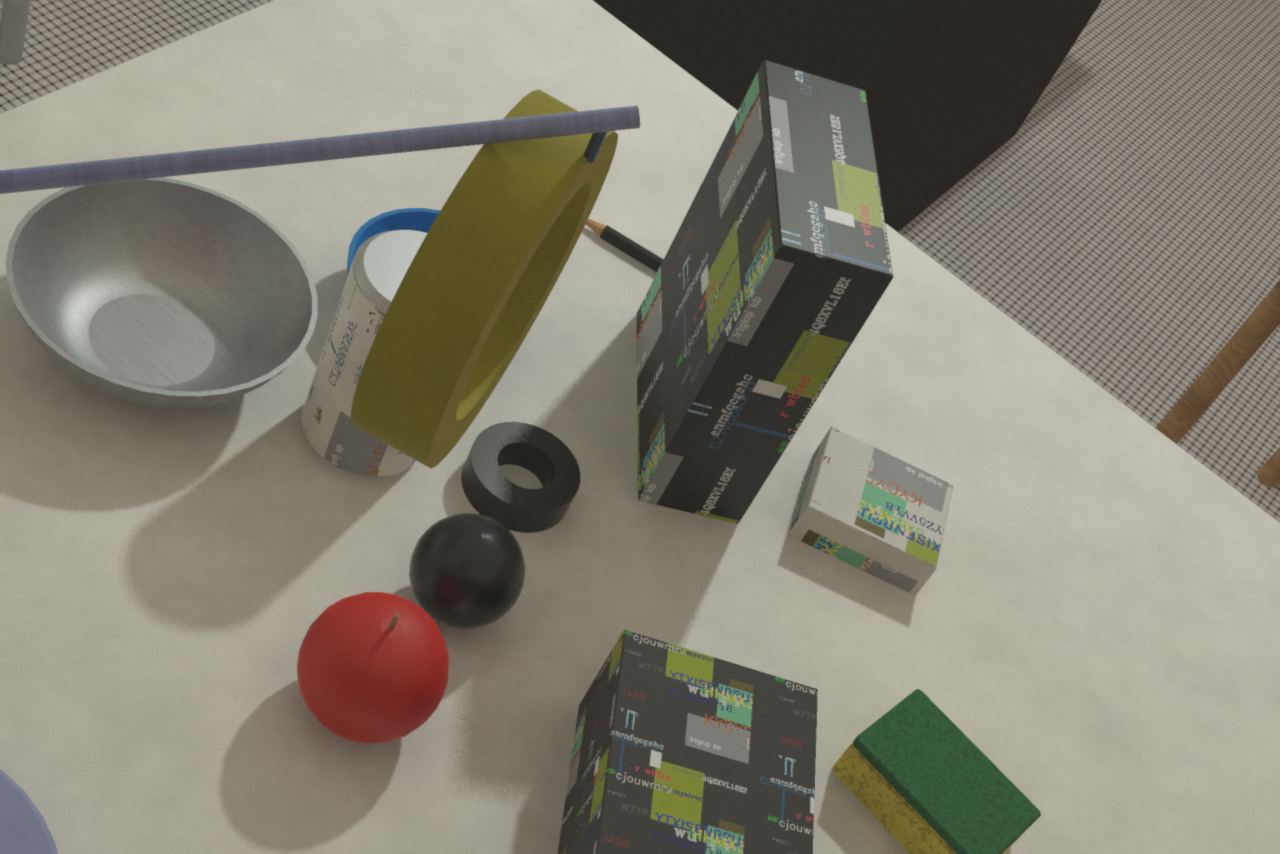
Q: Hey, how wide's the ball at x=467, y=571, in centimeters? Number only.
A: 5.5
